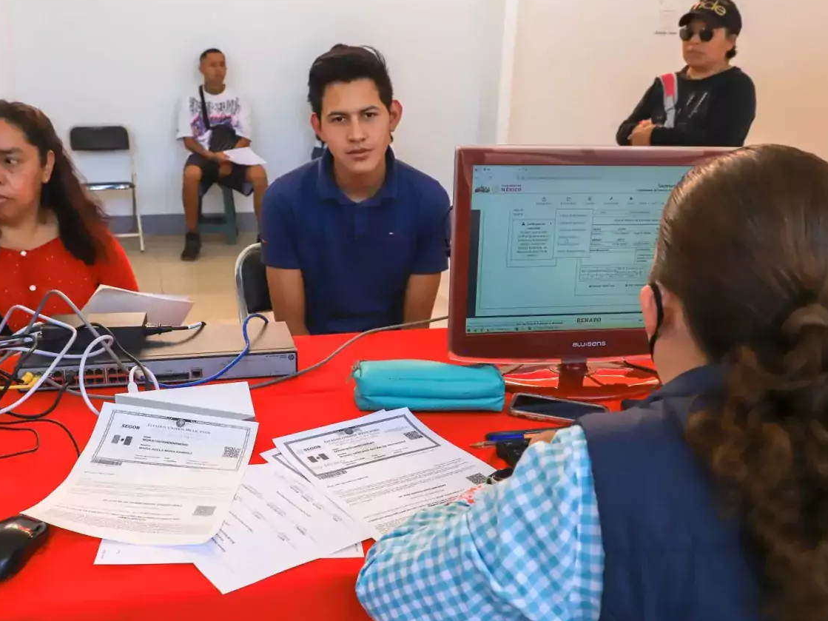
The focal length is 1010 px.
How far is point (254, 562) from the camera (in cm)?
113.4
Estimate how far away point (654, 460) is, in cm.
93.7
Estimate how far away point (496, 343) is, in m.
1.548
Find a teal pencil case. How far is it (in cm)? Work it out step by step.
Position in the image: (428, 386)
Endpoints: (356, 383), (505, 391)
Span in pixels = √((505 - 356)² + (391 - 383)²) = 149 px
Real span ≈ 21.8 cm
Distance from the camera = focal length × real span / span in pixels = 1010 × 21.8 / 149 = 147.8 cm
